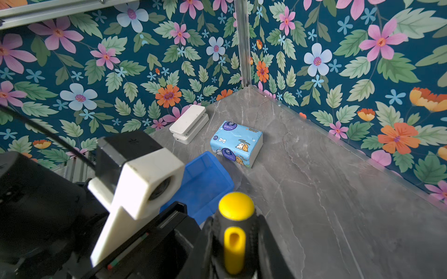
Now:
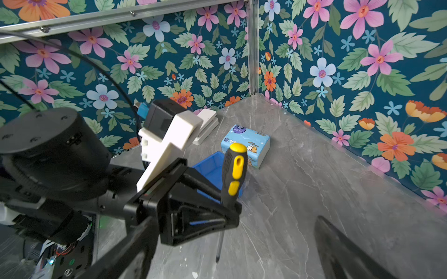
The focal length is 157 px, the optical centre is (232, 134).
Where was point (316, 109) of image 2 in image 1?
[312, 100]
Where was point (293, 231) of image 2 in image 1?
[288, 236]
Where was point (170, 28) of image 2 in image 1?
[148, 16]
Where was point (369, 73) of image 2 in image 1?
[369, 58]
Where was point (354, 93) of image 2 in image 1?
[353, 81]
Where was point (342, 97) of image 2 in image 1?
[339, 86]
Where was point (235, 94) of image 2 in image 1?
[227, 87]
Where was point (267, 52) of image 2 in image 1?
[258, 40]
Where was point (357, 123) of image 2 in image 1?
[356, 114]
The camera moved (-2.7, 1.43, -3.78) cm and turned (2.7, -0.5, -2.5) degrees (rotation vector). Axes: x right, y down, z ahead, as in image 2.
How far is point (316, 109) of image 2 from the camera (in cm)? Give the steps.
In image 1: (312, 100)
Lens distortion: small
Corrected for the turn = (312, 100) rotated by (-2.7, 0.5, 2.5) degrees = (314, 111)
Parallax in x = 314 - 316 = -2 px, too small to triangulate
Depth ≈ 57.0 cm
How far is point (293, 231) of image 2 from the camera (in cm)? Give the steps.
In image 1: (288, 236)
Lens distortion: small, but non-square pixels can throw off triangulation
Depth ≈ 36.0 cm
